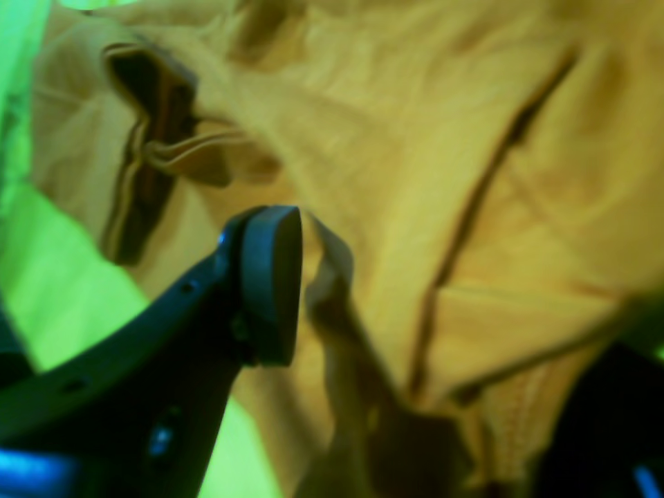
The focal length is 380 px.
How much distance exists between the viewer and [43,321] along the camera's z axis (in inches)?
11.74

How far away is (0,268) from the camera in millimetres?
365

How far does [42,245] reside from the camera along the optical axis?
31.0cm

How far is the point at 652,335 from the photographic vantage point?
75 millimetres

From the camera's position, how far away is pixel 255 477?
15.6 centimetres

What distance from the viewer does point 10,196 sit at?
1.194ft

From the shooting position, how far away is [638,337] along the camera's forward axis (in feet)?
0.25

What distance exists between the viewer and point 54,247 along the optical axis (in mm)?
295

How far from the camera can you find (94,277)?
24.8cm
